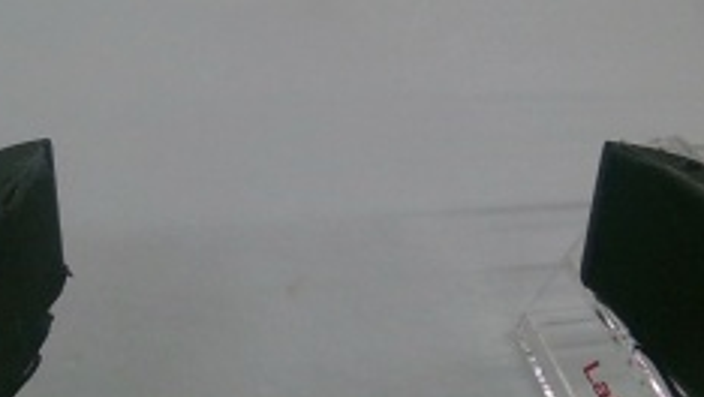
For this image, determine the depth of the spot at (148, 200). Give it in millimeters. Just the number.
192

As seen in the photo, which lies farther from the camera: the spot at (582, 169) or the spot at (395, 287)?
spot at (582, 169)

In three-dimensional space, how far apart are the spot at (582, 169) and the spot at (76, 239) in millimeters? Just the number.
177

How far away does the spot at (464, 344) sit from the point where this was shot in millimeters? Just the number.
185

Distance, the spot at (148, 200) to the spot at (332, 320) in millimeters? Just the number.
65

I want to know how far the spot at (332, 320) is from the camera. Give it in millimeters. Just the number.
180

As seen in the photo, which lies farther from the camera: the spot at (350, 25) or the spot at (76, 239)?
spot at (350, 25)

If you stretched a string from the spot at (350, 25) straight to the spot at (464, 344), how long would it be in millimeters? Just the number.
155

